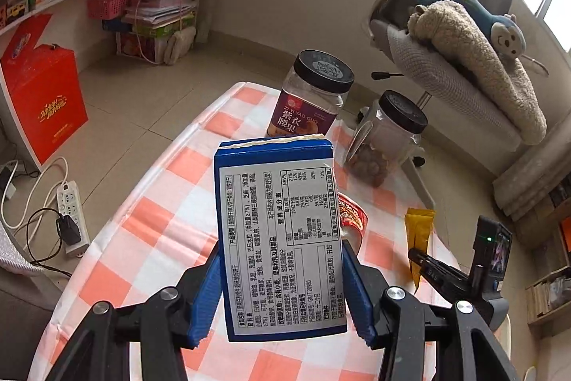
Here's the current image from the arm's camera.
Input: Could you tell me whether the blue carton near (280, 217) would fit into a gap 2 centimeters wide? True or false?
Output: False
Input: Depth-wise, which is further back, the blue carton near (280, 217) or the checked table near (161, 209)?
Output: The checked table is further away.
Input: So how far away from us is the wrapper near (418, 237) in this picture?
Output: I'd estimate 32.0 centimeters.
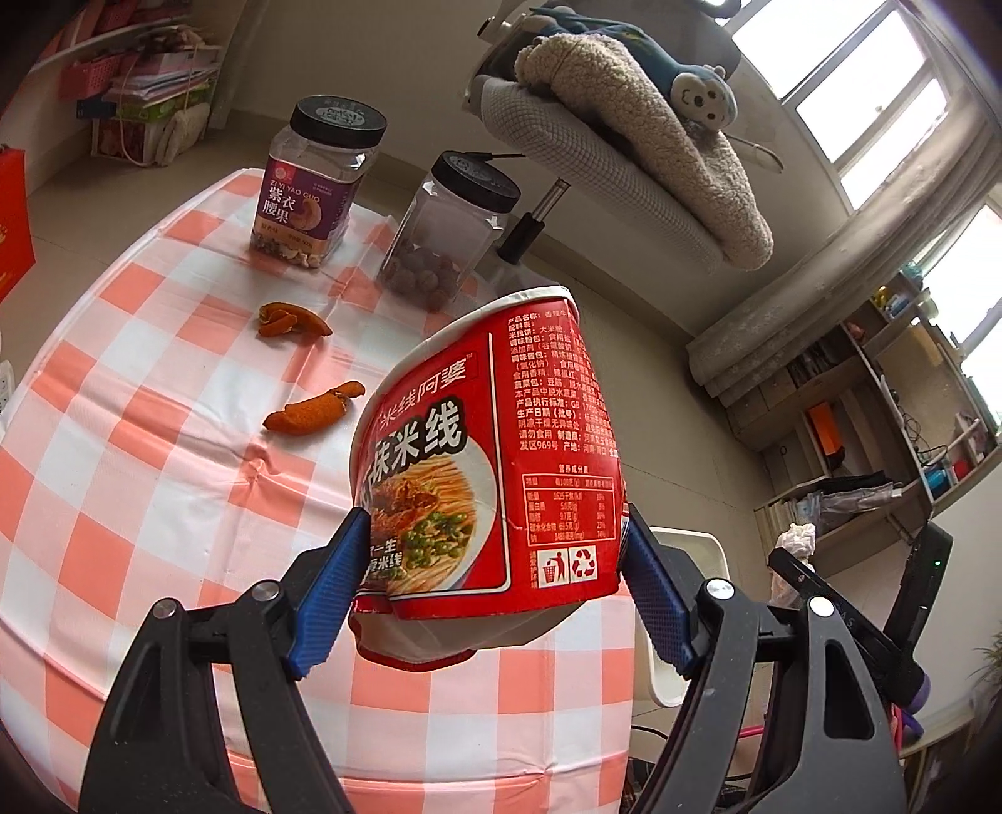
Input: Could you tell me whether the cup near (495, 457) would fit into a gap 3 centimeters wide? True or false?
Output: False
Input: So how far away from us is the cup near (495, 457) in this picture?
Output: I'd estimate 8.9 centimeters.
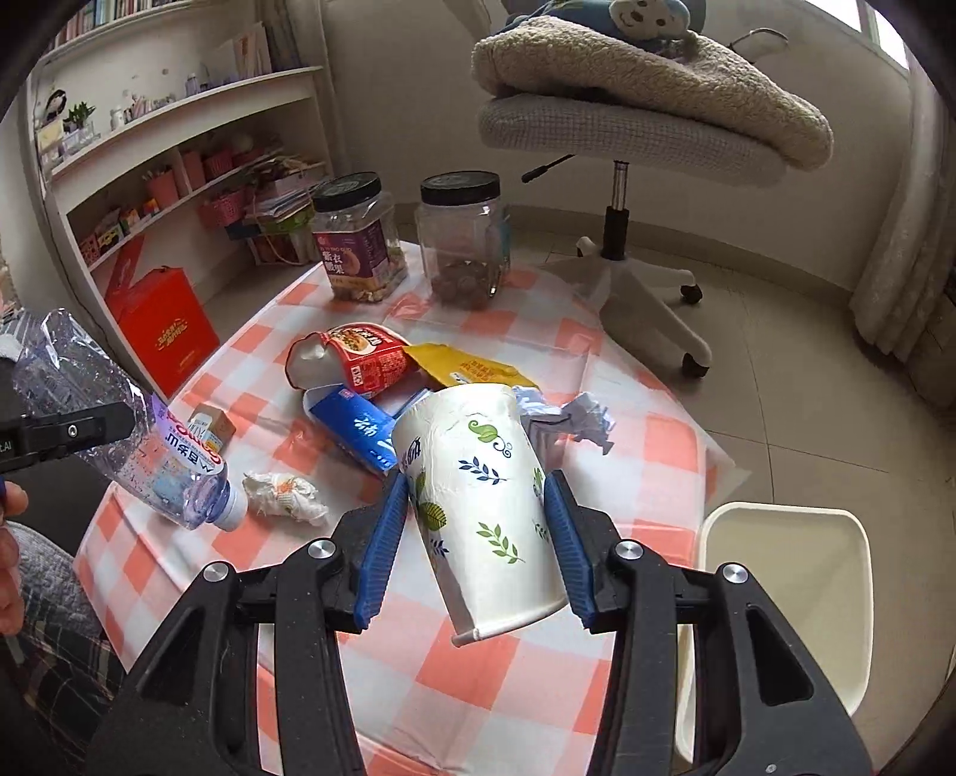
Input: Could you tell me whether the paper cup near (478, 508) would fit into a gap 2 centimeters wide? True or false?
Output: False
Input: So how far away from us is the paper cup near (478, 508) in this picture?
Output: I'd estimate 10.1 centimeters.
